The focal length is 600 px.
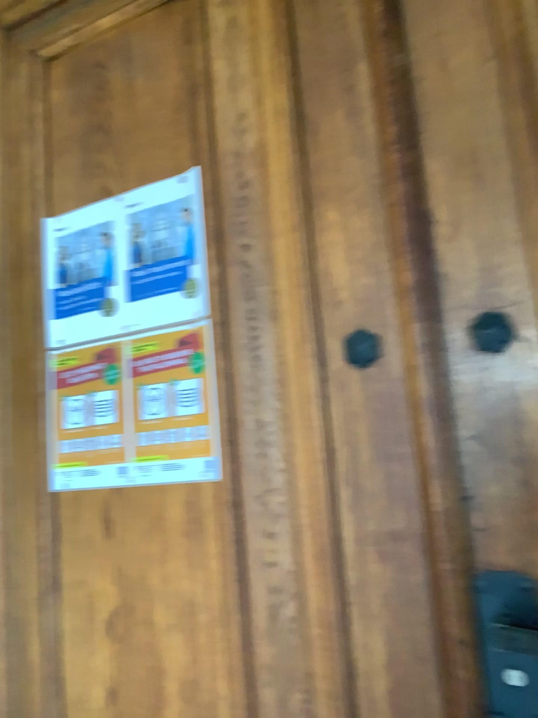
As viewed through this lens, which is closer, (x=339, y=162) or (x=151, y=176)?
(x=339, y=162)

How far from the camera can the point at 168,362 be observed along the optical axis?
1161 mm

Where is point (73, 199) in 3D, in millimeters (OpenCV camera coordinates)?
(-439, -342, 1340)

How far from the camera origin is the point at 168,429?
3.75ft

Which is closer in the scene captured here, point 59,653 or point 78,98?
point 59,653

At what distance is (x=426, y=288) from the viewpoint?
36.9 inches

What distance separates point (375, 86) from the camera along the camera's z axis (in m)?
1.02

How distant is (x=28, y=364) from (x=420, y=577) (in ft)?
3.15

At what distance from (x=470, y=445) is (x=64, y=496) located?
0.83 meters

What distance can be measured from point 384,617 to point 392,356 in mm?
408

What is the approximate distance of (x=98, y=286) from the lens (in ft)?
4.18

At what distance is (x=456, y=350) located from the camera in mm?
917

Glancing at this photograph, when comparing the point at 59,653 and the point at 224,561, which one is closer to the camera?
the point at 224,561

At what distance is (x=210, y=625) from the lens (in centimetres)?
106

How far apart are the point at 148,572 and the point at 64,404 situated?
1.31ft

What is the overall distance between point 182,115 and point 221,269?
357 millimetres

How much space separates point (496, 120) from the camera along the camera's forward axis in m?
0.93

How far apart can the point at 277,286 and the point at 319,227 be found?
13 centimetres

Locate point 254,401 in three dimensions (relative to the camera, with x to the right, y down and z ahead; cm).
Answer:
(-2, 9, 107)

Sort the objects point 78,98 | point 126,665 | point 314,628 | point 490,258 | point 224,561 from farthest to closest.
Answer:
point 78,98 → point 126,665 → point 224,561 → point 314,628 → point 490,258

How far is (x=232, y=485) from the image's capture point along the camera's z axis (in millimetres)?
1044

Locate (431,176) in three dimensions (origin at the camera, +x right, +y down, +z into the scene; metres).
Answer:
(0.26, -0.28, 0.96)

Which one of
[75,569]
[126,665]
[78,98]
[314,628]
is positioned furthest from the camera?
[78,98]
